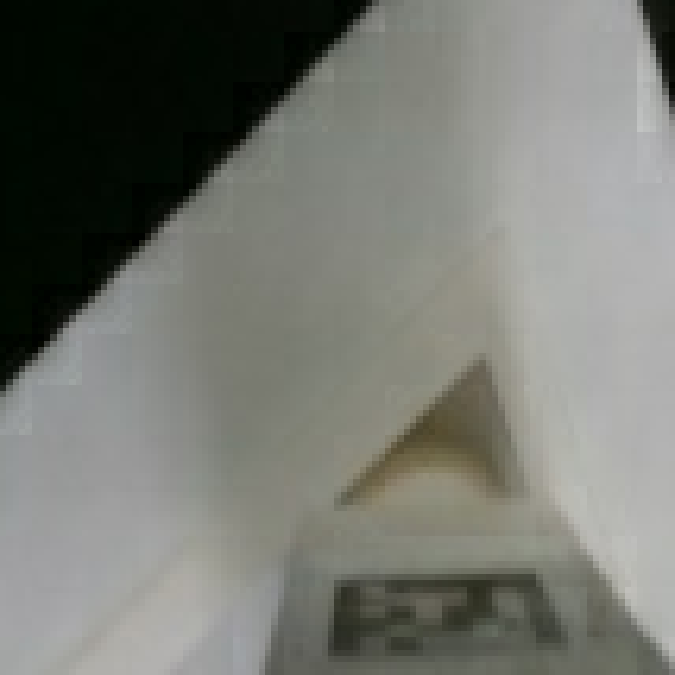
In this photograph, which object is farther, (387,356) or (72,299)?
(72,299)

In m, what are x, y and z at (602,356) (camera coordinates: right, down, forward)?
(0.031, 0.001, 0.114)

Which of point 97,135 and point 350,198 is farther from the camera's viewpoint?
point 97,135

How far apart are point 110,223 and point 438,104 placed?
0.055 meters

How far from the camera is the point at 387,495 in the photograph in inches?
4.75

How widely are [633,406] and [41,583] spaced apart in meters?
0.072

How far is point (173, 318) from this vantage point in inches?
4.71

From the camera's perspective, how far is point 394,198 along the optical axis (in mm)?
116

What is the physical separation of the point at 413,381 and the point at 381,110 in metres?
0.018

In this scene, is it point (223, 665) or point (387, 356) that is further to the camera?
point (223, 665)

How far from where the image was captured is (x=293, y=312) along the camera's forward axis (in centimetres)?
11.8

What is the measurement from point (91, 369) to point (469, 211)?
0.046 meters

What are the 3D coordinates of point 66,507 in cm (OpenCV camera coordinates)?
(-3.3, 1.2, 12.3)

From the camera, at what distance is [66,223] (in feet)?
0.486

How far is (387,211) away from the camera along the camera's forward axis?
0.116 metres

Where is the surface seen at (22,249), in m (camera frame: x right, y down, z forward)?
(-0.046, -0.007, 0.149)

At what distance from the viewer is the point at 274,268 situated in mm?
118

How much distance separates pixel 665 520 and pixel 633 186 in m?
0.022

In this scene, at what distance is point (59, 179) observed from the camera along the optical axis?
0.485 ft

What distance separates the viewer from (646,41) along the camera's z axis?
4.40 inches

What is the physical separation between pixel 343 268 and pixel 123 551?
0.110ft
